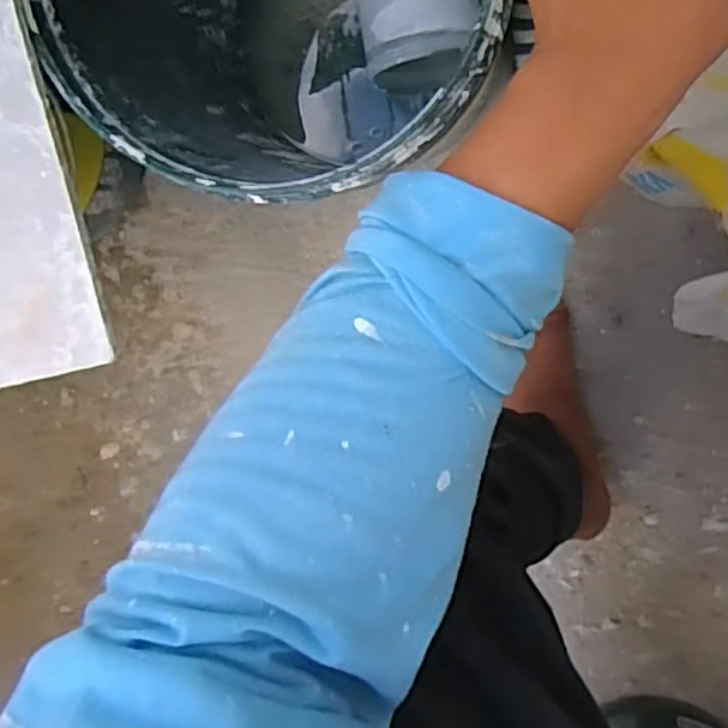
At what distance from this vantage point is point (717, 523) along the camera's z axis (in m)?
0.750

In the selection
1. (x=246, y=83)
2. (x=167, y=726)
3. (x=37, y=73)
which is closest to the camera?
(x=167, y=726)

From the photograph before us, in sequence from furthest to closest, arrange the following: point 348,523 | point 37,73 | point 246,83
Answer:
point 246,83 → point 37,73 → point 348,523

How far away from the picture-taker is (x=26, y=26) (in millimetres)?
472

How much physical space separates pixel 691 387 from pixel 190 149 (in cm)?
53.5

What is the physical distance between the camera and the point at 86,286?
485 mm

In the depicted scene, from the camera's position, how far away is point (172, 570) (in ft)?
0.797

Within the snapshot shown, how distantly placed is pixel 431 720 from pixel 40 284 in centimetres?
34.8

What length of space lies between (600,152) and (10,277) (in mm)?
392

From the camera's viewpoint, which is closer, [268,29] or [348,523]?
[348,523]

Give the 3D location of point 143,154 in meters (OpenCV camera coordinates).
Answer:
(-0.138, -0.136, 0.477)

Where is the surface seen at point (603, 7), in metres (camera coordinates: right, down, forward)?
(0.084, -0.126, 0.235)

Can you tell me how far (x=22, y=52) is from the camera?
1.529 ft

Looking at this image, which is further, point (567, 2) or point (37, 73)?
point (37, 73)

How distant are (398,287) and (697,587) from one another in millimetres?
673

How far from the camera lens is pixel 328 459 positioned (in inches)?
9.53

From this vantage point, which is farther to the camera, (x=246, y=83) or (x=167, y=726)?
(x=246, y=83)

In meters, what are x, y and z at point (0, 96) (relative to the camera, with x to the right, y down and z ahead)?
(-0.224, -0.169, 0.475)

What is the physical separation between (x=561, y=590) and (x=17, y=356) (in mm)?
584

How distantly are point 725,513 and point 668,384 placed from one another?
0.152 m

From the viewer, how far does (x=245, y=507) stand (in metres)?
0.239

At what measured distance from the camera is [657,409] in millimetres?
738

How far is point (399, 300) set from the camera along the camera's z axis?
24.6cm
